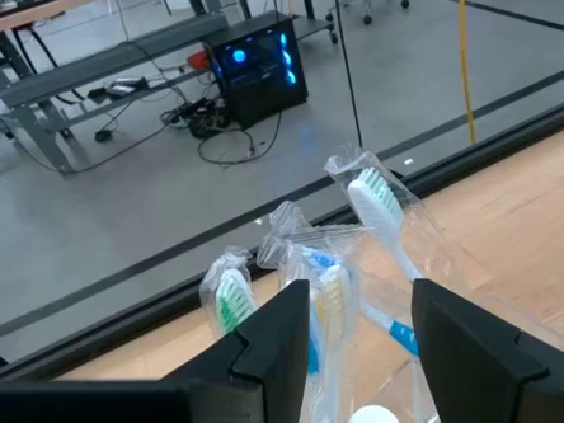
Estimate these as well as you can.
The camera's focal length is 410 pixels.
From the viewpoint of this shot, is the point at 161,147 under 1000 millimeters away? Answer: no
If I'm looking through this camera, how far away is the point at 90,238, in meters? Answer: About 1.972 meters from the camera.
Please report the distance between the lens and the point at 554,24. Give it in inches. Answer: That's 95.7 inches.
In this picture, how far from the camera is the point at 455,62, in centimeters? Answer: About 237.0 centimeters.
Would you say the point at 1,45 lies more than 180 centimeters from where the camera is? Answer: yes
